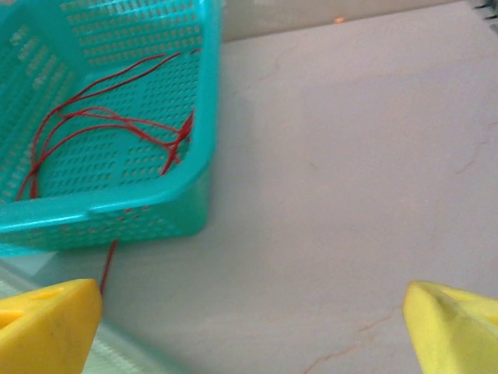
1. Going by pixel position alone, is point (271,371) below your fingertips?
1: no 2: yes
2
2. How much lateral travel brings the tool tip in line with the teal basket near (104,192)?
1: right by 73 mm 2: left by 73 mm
2
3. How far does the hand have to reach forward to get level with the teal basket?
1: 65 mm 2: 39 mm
1
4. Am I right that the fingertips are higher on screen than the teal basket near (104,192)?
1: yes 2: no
2
